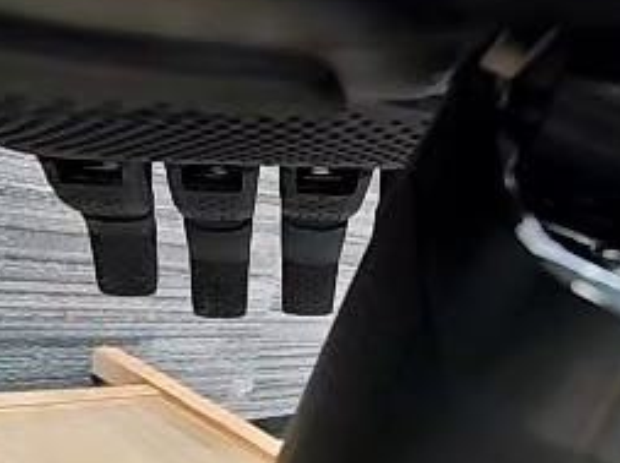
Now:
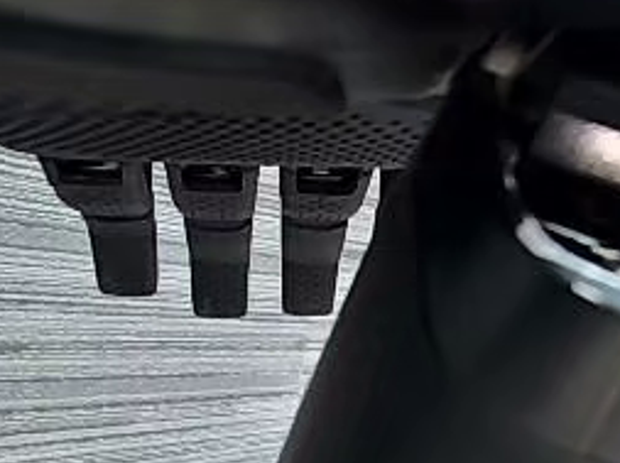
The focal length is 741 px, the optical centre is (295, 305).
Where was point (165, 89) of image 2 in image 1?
on the gripper
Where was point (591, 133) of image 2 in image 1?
moved
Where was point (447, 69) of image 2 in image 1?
on the gripper
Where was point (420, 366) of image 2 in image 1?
on the gripper
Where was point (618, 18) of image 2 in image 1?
on the gripper
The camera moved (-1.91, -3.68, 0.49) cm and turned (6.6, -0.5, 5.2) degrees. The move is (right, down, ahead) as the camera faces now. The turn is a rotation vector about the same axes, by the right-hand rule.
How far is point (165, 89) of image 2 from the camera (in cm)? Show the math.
Same point in image 1: it moves with the camera, so can't triangulate
Depth by eye ~ 6.9 cm
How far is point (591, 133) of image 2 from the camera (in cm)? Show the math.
Same point in image 1: it moved, so can't triangulate
Depth by eye ~ 6.4 cm
